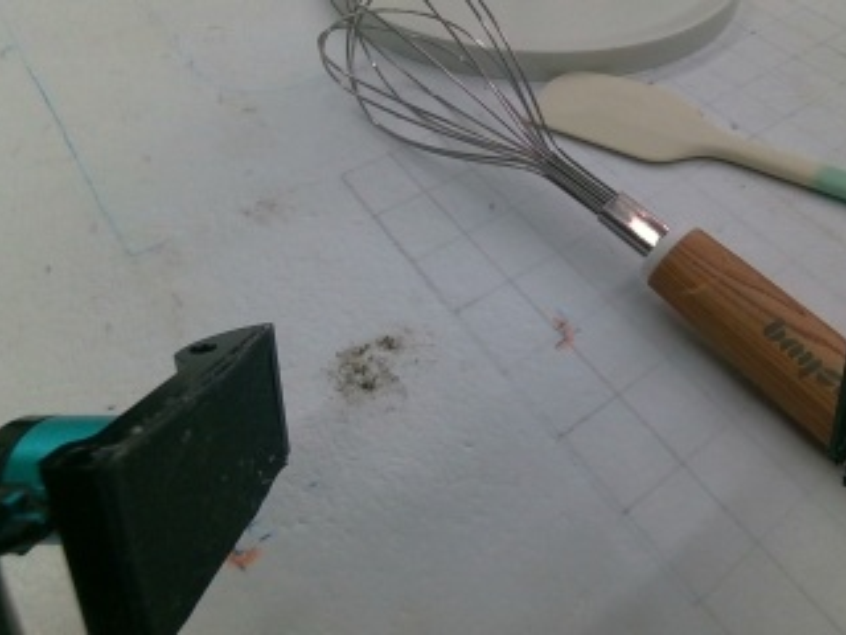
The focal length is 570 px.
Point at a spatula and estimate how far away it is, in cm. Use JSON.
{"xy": [617, 112], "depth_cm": 21.8}
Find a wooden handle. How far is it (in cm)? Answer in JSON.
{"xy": [765, 334], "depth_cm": 14.2}
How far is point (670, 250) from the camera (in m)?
0.153
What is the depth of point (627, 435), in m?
0.147
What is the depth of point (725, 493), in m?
0.139
